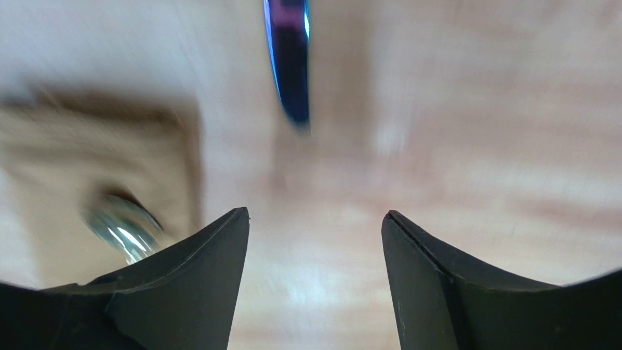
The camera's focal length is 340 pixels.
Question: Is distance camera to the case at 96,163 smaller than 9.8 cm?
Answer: no

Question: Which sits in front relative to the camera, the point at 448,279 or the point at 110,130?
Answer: It's the point at 448,279.

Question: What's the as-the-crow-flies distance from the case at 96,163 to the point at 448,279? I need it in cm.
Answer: About 18.7 cm, straight-line.

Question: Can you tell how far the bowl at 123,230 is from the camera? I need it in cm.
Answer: Roughly 19.5 cm.

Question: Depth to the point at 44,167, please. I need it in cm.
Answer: The point at 44,167 sits about 18.4 cm away.

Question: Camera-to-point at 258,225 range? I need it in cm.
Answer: I'd say 20.9 cm.

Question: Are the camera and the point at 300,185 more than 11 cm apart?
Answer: yes

